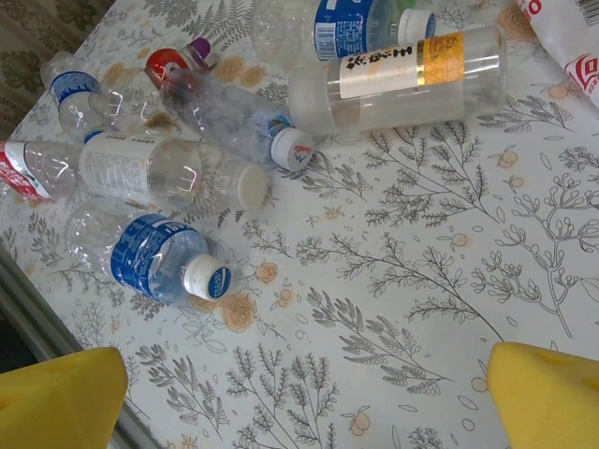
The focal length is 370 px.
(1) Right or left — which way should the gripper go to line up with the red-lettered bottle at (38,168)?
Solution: left
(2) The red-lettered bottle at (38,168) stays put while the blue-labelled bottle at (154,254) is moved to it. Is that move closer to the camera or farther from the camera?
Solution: farther
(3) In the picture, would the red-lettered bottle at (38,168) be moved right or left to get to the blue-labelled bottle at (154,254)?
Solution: right
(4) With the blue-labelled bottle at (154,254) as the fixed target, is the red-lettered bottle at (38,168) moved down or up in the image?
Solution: down
